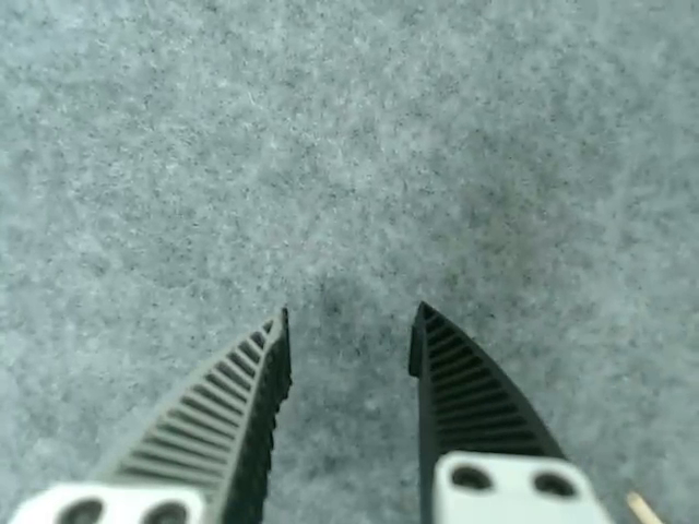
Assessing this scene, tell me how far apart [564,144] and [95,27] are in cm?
15.3

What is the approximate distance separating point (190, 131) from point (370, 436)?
4.28 inches

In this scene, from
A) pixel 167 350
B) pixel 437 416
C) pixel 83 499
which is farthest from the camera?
pixel 167 350

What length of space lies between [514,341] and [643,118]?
9.1 centimetres

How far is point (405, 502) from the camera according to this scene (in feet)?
0.507

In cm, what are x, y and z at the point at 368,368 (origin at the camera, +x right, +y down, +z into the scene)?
(0.7, 3.3, 15.4)

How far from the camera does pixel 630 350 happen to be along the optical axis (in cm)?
16.9

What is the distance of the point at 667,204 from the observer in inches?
6.81

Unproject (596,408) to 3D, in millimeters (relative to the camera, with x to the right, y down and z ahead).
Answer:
(84, 49, 166)

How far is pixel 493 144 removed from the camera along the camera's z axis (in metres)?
0.164

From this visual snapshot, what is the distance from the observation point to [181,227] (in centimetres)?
14.8

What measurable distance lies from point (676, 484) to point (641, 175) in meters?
0.108

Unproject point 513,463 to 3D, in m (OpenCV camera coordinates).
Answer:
(0.026, 0.031, 0.077)

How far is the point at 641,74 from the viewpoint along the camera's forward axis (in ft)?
0.568

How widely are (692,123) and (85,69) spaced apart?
20.3 centimetres

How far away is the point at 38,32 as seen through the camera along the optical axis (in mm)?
144

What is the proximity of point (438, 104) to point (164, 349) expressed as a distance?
0.380 feet

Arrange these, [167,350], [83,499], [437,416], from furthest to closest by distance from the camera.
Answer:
[167,350] → [437,416] → [83,499]

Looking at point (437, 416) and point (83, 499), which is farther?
point (437, 416)

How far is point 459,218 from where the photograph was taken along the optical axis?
6.34 inches

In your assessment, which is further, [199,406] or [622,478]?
[622,478]

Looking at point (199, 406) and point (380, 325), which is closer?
point (199, 406)

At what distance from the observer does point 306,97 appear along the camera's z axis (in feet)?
0.512
